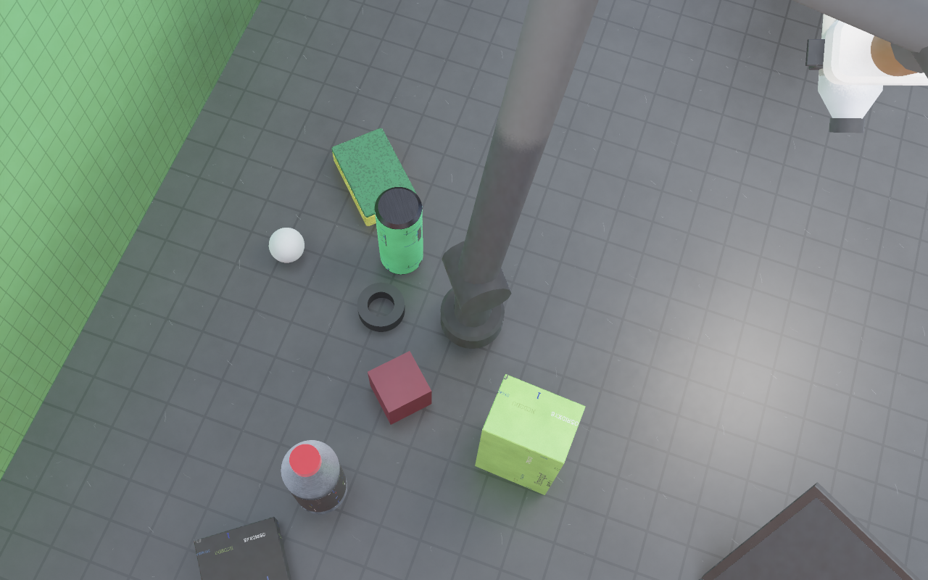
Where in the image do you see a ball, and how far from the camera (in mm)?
(286,245), 1132 mm

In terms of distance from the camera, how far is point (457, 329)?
3.624 ft

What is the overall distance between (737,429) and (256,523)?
1.824ft

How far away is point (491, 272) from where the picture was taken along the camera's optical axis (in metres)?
0.969

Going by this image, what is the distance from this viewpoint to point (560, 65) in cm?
65.8

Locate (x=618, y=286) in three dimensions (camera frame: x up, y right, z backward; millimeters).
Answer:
(5, 190, -1170)

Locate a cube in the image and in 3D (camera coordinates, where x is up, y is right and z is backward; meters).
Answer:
(400, 387), at (-0.109, -0.071, -1.057)

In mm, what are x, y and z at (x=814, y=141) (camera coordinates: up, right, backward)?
(198, 465, -1259)

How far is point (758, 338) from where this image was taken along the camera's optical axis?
1149 mm

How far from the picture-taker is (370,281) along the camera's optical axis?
3.812 feet

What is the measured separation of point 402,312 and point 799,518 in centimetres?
49.0

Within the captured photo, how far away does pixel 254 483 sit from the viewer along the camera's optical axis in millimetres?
1064

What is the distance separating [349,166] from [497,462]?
0.420 metres

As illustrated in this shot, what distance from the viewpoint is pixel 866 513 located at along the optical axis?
42.23 inches

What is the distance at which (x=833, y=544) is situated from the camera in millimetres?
922

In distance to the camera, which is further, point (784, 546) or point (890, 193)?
point (890, 193)

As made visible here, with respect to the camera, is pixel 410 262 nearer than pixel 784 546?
No

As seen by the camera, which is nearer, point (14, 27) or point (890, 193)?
point (14, 27)

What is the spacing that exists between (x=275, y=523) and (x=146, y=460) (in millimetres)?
172
